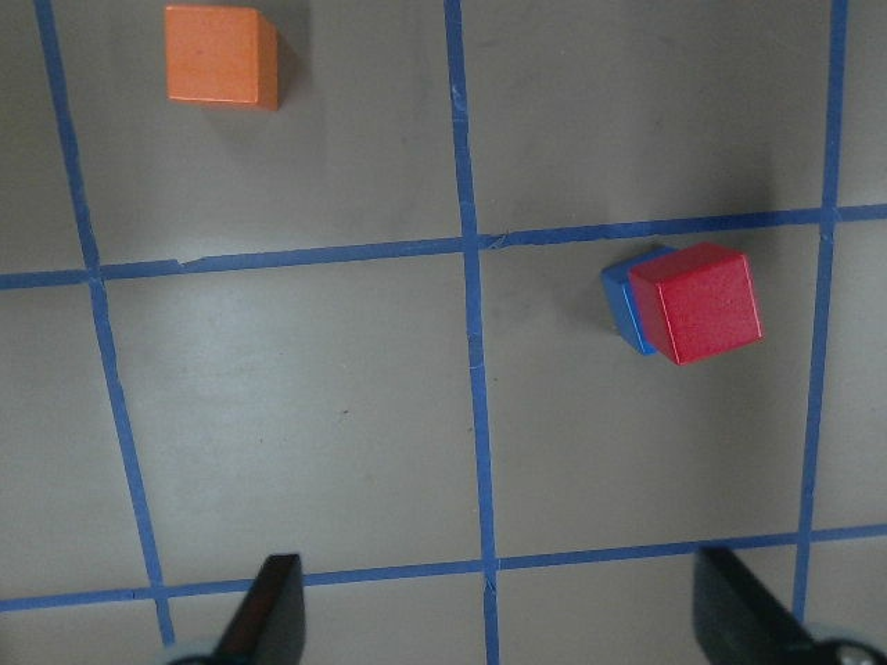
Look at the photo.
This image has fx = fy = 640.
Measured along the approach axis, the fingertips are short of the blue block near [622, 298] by 23.3 centimetres.
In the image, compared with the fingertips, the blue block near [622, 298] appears higher.
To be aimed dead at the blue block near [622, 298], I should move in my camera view up.
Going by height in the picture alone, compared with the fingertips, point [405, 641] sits lower.
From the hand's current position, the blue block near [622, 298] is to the right.
